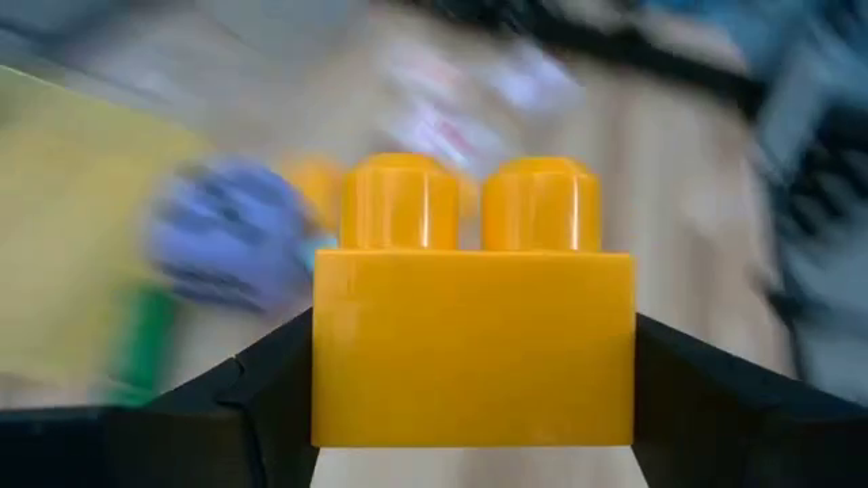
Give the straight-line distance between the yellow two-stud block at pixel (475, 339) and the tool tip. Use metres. 0.028
